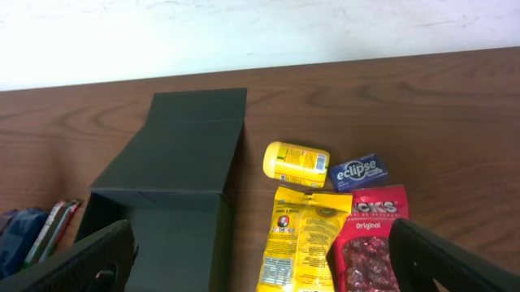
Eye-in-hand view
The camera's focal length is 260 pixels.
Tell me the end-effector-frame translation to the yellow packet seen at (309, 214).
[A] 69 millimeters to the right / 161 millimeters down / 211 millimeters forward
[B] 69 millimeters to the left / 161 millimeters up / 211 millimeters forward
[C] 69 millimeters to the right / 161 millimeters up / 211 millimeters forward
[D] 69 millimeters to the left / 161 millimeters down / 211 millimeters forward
[A] 69 millimeters to the right / 161 millimeters down / 211 millimeters forward
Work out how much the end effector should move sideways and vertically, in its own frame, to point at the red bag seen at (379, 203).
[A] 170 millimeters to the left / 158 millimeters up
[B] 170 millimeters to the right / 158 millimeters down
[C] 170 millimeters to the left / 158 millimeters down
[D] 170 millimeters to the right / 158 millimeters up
[B] 170 millimeters to the right / 158 millimeters down
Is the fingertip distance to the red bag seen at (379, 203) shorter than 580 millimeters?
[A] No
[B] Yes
[B] Yes
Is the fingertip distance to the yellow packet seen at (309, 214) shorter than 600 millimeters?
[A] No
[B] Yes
[B] Yes
